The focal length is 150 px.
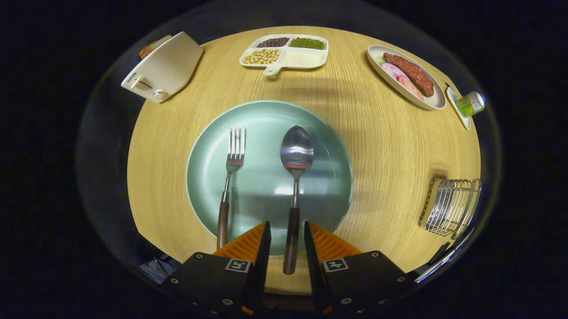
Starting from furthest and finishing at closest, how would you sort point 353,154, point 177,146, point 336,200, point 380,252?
point 177,146
point 353,154
point 336,200
point 380,252

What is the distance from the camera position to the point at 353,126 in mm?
182

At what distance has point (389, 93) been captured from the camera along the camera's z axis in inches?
6.95

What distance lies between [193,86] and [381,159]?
1.272ft

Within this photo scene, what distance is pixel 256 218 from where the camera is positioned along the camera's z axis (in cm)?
18.3

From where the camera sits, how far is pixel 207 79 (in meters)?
0.218

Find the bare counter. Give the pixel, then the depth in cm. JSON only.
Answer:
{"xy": [386, 145], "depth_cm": 17.3}

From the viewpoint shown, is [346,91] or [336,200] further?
[346,91]

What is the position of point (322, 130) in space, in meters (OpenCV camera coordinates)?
(0.040, -0.046, 0.161)

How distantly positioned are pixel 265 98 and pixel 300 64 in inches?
3.71

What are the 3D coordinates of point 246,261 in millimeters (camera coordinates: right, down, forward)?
(-25, 65, 65)

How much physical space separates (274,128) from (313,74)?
0.134 meters

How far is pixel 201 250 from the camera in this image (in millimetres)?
199

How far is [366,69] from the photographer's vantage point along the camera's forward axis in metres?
0.186

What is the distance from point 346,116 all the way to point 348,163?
88mm

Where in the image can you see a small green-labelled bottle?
[471, 104]

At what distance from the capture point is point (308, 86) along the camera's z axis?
0.194 metres

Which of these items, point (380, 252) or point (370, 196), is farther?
point (370, 196)

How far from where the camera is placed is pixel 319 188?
0.566 feet
